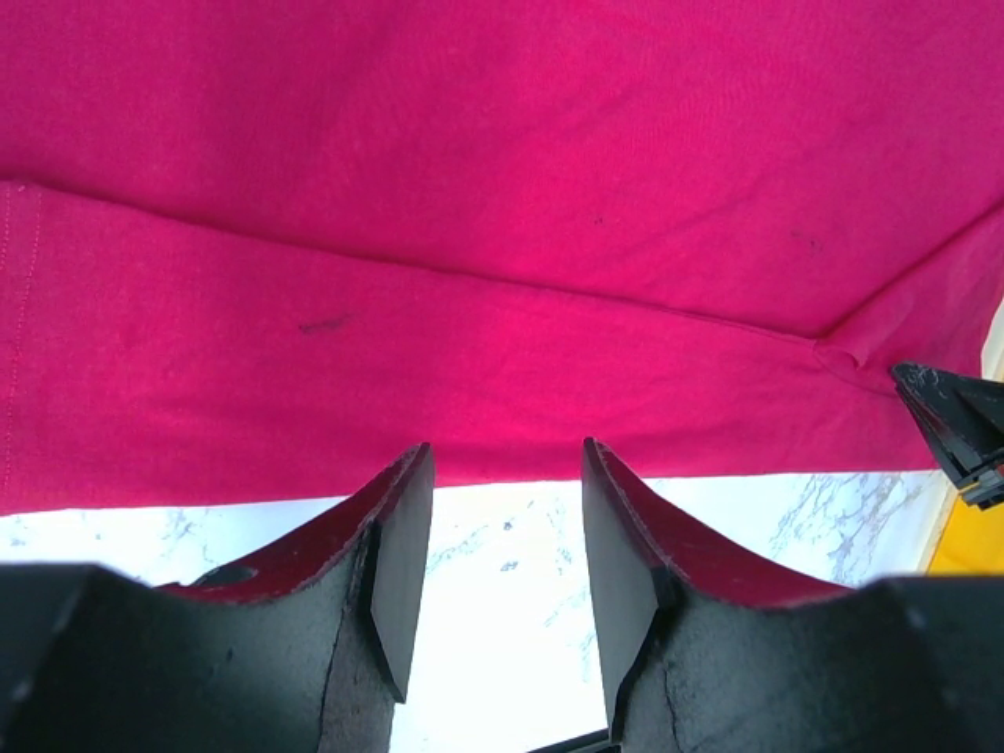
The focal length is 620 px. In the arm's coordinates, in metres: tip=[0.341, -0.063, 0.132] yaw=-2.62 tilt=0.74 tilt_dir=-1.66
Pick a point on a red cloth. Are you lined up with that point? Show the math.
Red cloth: pixel (330, 234)
Where the gripper would land, going straight down: (371, 351)
Gap right in the picture ≈ -0.013 m
Gap up in the picture ≈ 0.046 m
Picture right, in the arm's axes = (cos(yaw), sin(yaw)) = (cos(-2.62), sin(-2.62)) = (-0.867, -0.498)
Picture up, in the arm's axes = (-sin(yaw), cos(yaw)) = (0.498, -0.867)
Move = gap right * picture right + gap up * picture up = -0.013 * (-0.867, -0.498) + 0.046 * (0.498, -0.867) = (0.034, -0.033) m
New position = tip + move = (0.341, -0.063) + (0.034, -0.033) = (0.375, -0.096) m
Distance to move = sqrt(0.034^2 + (-0.033)^2) = 0.047 m
Lined up (within 0.02 m)? 0.047 >= 0.02, so no
